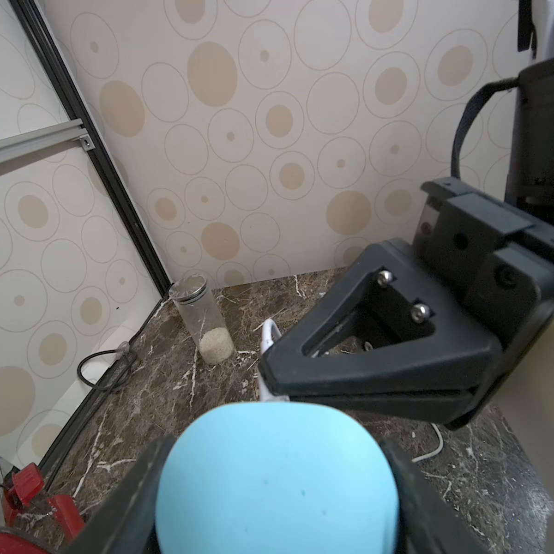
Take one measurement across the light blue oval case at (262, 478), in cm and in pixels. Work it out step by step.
Actual span ≈ 5.5 cm
Edge pixels: (160, 478), (393, 478)
Span in pixels = 393 - 160 = 233 px
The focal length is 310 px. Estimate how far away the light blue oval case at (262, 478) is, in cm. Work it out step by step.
Distance = focal length × actual span / span in pixels = 310 × 5.5 / 233 = 7.3 cm
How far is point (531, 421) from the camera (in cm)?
11.9
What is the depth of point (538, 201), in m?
0.153
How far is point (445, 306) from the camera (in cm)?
11.9
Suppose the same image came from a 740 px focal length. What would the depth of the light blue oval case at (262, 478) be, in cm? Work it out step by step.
Distance = focal length × actual span / span in pixels = 740 × 5.5 / 233 = 17.5 cm
